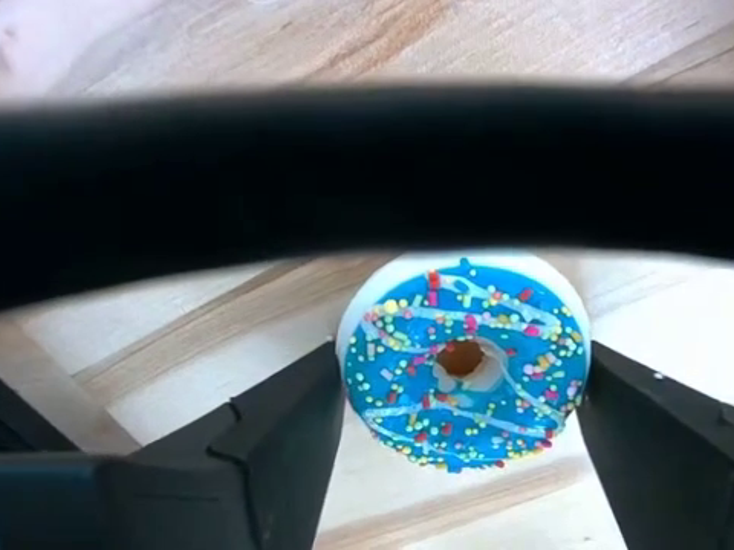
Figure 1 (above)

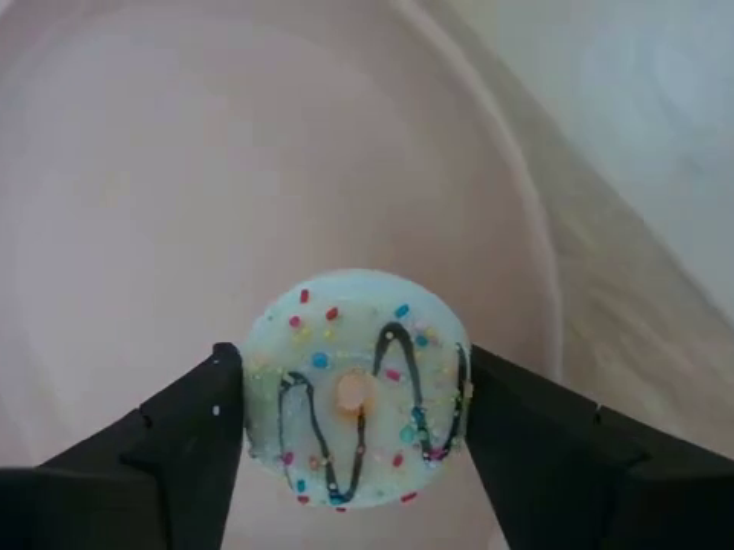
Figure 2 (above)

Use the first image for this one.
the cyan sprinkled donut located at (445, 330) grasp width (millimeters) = 46
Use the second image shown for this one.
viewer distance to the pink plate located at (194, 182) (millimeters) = 132
